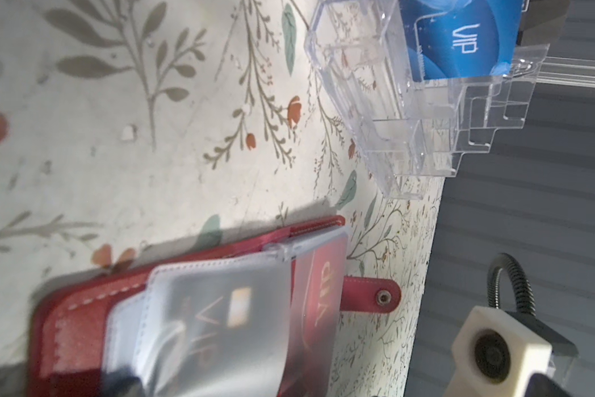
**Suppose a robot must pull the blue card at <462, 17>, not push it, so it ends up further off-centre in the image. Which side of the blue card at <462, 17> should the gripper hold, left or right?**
right

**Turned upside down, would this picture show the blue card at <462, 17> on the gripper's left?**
yes

